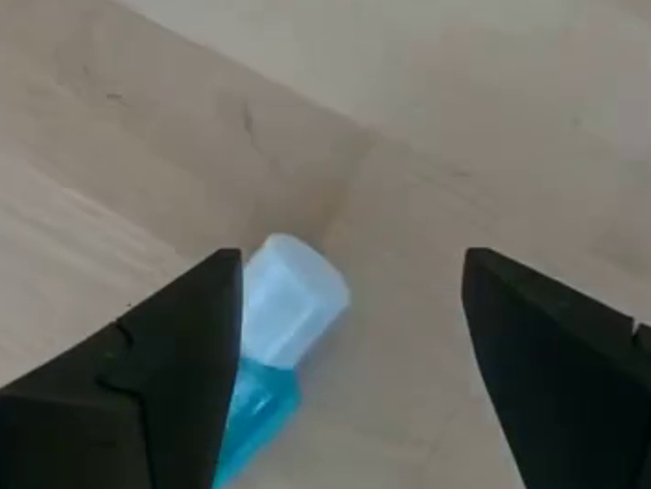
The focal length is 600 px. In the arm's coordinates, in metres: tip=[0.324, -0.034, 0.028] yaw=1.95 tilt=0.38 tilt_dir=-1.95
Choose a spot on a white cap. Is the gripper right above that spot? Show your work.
White cap: pixel (295, 286)
Going straight down, the gripper lands at: (377, 237)
Offset right in the picture: about -0.017 m
Offset up in the picture: about -0.010 m
Picture right, in the arm's axes = (cos(yaw), sin(yaw)) = (cos(1.95), sin(1.95)) = (-0.370, 0.929)
Picture up, in the arm's axes = (-sin(yaw), cos(yaw)) = (-0.929, -0.370)
Move = offset right * picture right + offset up * picture up = -0.017 * (-0.370, 0.929) + (-0.010) * (-0.929, -0.370) = (0.016, -0.012) m
Target = tip + move = (0.324, -0.034) + (0.016, -0.012) = (0.340, -0.046) m
Length of the move = sqrt(0.016^2 + (-0.012)^2) = 0.02000 m
Lined up (within 0.02 m)? 0.02000 >= 0.02, so no
